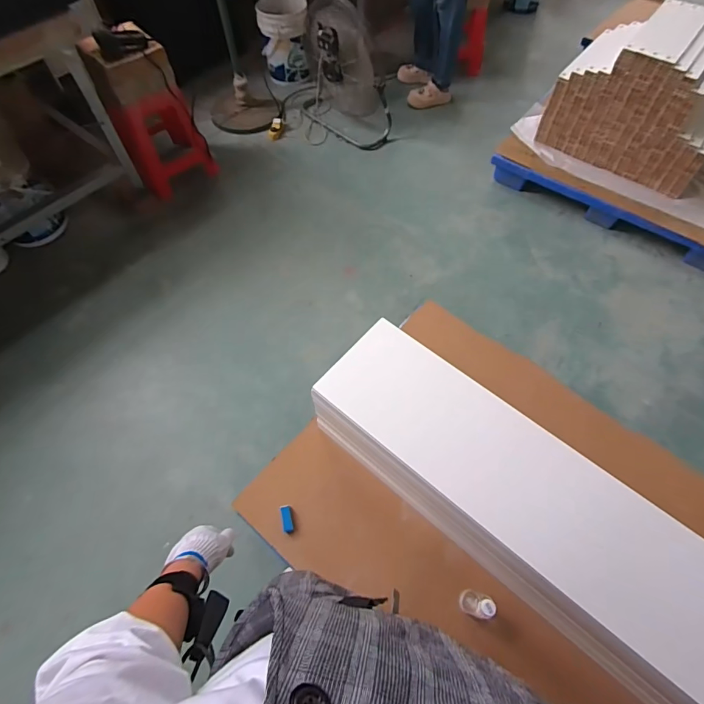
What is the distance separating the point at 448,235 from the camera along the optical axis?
2.05m

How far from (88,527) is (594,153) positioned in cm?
273.3

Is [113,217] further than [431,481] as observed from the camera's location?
Yes

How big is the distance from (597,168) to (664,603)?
2.01m

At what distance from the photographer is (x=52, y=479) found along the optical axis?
55.93 inches

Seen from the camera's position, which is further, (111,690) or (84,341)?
(84,341)

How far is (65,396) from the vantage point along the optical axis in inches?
60.80

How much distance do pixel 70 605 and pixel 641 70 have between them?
9.684ft

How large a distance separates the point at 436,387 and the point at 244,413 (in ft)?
2.43

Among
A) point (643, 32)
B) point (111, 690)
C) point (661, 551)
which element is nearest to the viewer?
point (111, 690)

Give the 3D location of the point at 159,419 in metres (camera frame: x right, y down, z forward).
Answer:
(-0.711, 0.249, 1.512)

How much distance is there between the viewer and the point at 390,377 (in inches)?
44.18

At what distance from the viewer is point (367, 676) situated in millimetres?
251

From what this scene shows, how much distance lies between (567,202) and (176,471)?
220.1 centimetres

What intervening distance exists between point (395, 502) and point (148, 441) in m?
0.92

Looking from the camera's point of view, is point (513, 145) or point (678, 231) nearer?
point (678, 231)

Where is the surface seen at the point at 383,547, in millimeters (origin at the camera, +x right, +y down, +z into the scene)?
(89, 557, 1159)

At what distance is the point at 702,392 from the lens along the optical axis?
1697 millimetres

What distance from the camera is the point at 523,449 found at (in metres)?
1.06

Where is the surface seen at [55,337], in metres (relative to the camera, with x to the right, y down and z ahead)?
(-1.190, -0.058, 1.639)

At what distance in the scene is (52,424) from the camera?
1518mm

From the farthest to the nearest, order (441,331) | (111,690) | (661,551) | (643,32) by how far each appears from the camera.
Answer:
(643,32) > (441,331) > (661,551) > (111,690)

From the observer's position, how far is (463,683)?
279 mm
